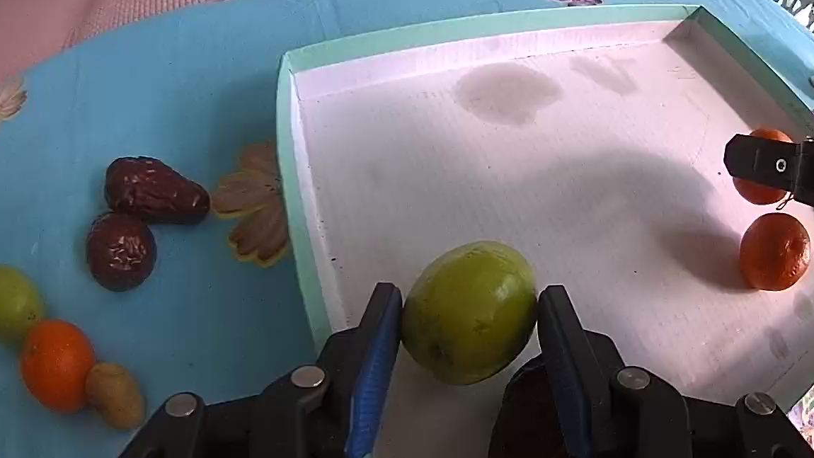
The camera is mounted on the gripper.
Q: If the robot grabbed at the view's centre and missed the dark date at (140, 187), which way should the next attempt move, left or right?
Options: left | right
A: left
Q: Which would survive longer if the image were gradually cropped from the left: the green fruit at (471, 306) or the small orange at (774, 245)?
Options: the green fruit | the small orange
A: the small orange
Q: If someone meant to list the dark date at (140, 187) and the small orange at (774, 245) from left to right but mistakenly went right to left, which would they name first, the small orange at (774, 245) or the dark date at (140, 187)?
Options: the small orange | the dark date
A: the small orange
